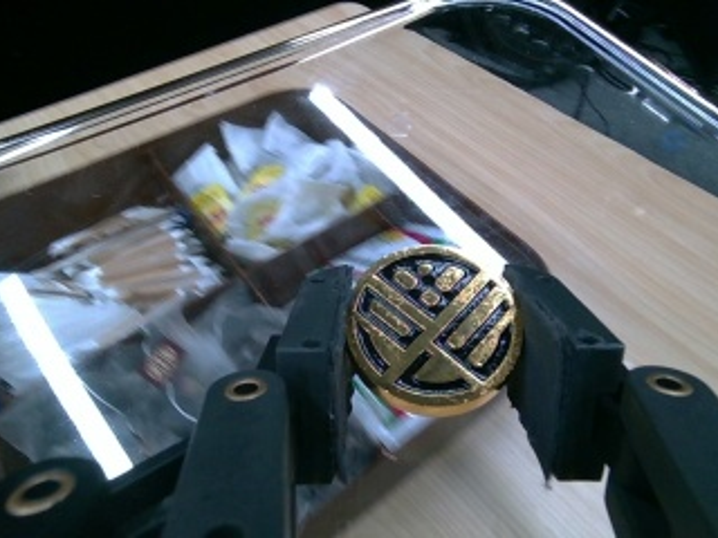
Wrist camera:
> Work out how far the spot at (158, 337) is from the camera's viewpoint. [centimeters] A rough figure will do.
About 24 cm
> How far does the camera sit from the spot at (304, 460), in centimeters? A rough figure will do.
About 7 cm
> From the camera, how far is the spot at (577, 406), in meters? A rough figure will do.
About 0.07 m
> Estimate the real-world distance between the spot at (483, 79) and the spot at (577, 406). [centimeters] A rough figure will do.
About 46 cm
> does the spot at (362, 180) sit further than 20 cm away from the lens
Yep
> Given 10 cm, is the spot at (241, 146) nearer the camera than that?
Nope
